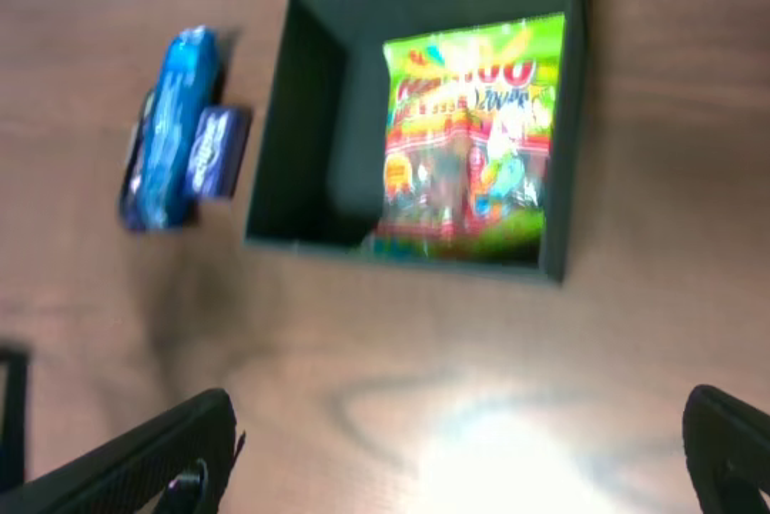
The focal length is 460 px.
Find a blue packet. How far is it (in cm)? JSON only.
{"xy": [188, 76], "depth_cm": 40.2}
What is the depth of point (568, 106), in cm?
27.4
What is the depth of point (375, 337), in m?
0.35
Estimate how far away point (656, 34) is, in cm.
31.2
